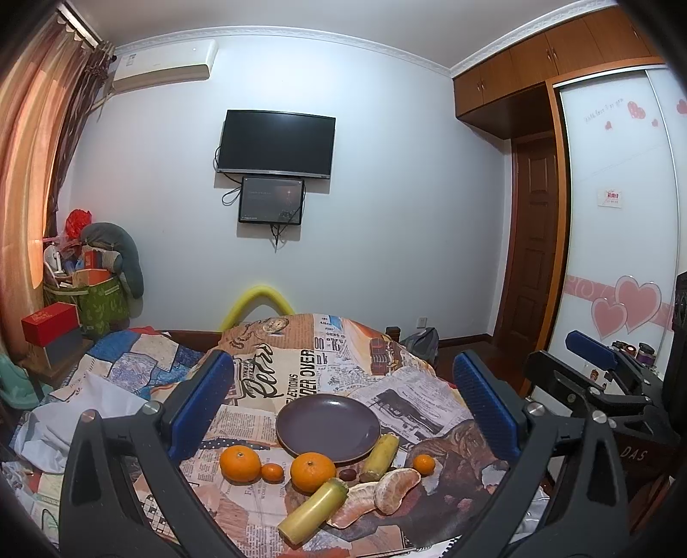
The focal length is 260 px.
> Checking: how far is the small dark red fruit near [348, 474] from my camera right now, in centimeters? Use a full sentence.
In this image, the depth of the small dark red fruit near [348, 474] is roughly 31.7 cm.
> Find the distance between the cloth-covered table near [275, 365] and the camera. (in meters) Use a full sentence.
The distance between the lens and the cloth-covered table near [275, 365] is 0.699 m.
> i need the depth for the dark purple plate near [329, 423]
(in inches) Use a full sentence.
From the lens, the dark purple plate near [329, 423] is about 17.8 in away.
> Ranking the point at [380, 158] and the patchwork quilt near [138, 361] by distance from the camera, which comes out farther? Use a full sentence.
Of the point at [380, 158] and the patchwork quilt near [138, 361], the more distant from the viewpoint is the point at [380, 158].
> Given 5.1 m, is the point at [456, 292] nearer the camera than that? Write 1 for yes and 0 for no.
1
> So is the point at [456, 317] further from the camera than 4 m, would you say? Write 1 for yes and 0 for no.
0
